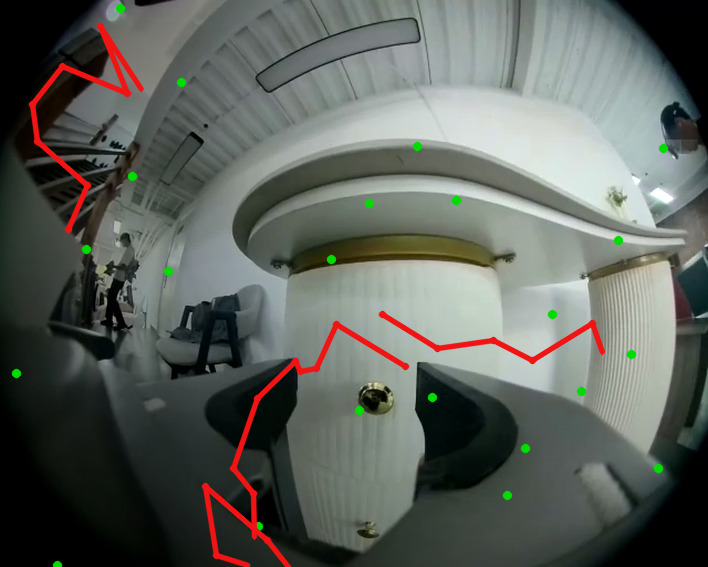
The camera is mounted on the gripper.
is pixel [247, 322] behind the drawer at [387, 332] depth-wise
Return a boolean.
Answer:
true
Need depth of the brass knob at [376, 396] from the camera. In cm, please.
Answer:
11.8 centimetres
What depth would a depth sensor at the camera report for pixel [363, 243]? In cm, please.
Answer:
14.5 centimetres
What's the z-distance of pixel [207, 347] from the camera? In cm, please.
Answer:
45.7 centimetres
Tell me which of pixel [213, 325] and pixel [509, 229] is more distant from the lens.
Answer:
pixel [213, 325]
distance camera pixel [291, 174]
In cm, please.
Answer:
9.6 centimetres
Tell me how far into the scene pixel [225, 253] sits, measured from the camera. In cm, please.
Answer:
108.0 centimetres
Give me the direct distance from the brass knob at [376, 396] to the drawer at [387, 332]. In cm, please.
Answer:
5.4 centimetres
